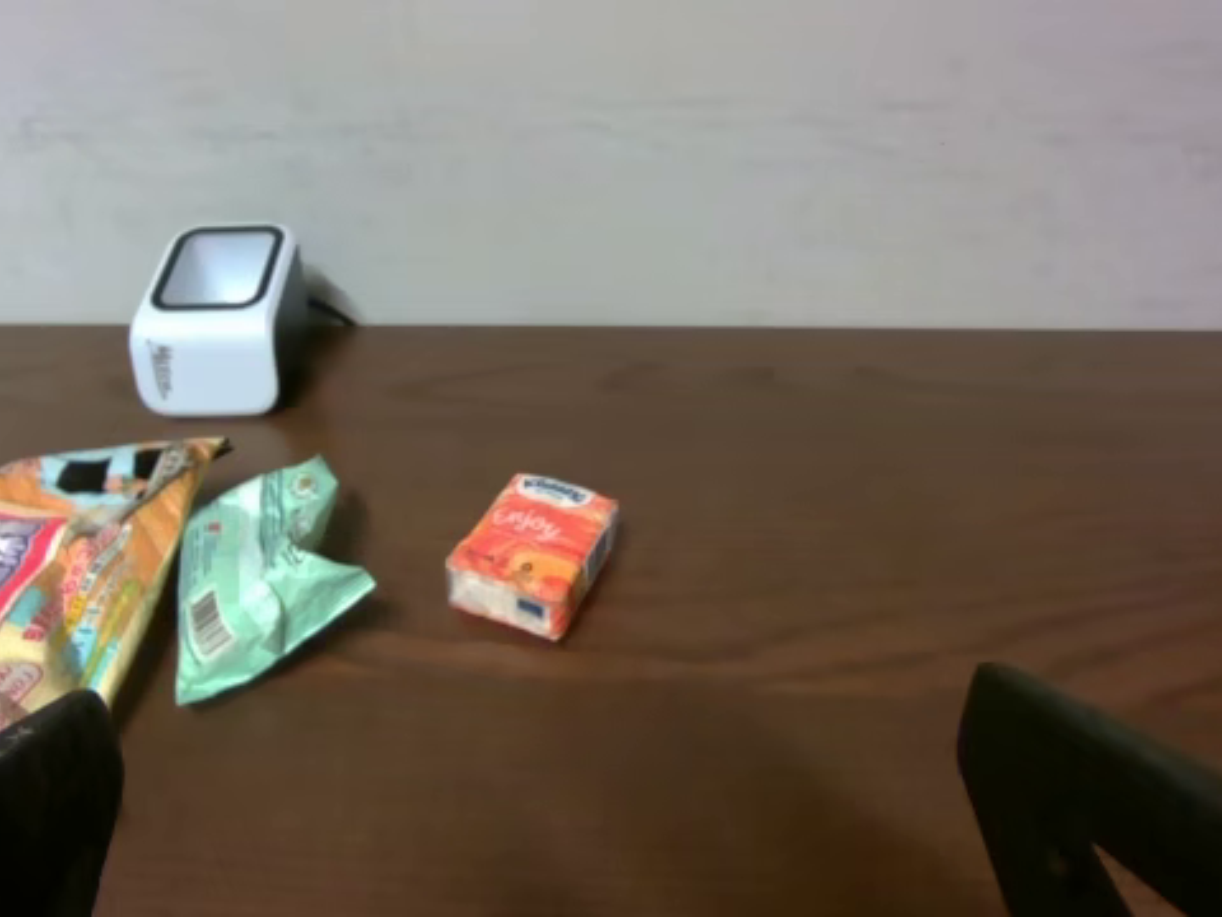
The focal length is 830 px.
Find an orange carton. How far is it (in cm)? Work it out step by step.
Location: (525, 561)
Edge pixels: (473, 532), (596, 573)
Span in pixels = √((596 - 473)² + (573 - 532)²) = 130 px
True span ≈ 5.3 cm
Distance from the camera = focal length × true span / span in pixels = 830 × 5.3 / 130 = 33.8 cm
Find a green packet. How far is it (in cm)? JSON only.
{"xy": [266, 589], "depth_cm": 31.1}
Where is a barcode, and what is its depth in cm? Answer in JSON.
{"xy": [210, 635], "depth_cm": 30.9}
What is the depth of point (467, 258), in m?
0.59
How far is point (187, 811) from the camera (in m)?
0.27
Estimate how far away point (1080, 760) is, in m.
0.07
